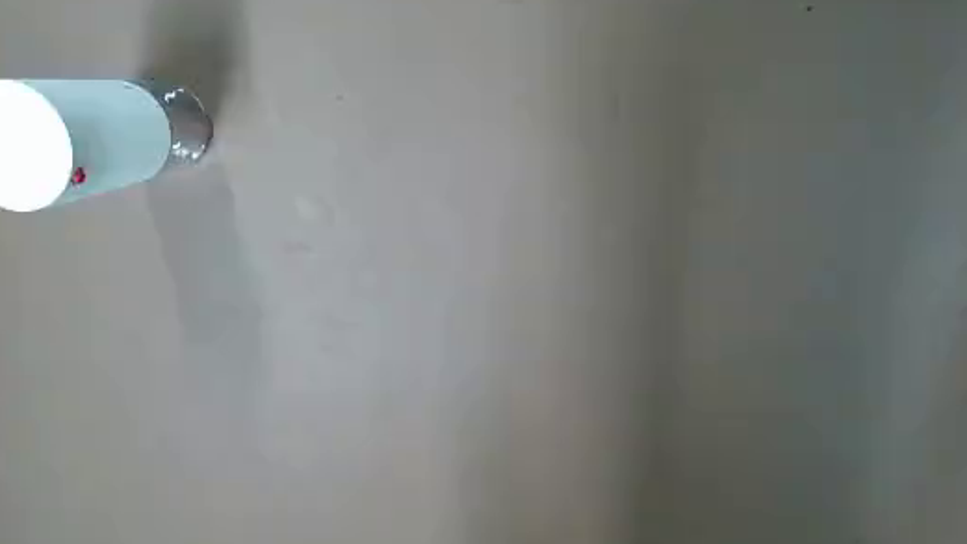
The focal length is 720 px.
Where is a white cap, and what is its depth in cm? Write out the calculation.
Pixel: (10, 136)
Endpoints: (12, 80), (12, 210)
Apparent size = 210 - 80 = 130 px
Physical size: about 5.9 cm
Depth = focal length * physical size / apparent size = 720 * 5.9 / 130 = 32.7 cm
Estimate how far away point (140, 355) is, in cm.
55.6
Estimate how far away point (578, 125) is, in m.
0.477
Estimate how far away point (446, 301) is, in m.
0.523
